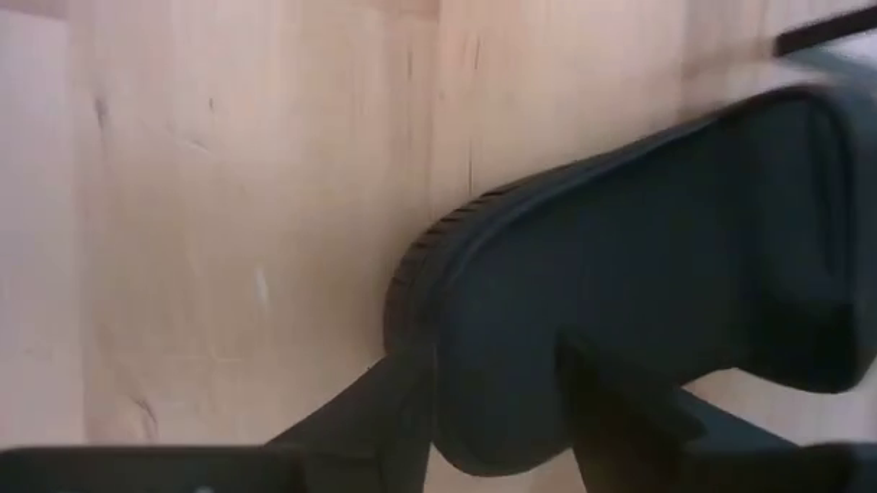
forward gap from the gripper tips along the gripper's pointing direction to the black slide	75 mm
the black slide left-right offset from the gripper axis	Right: 87 mm
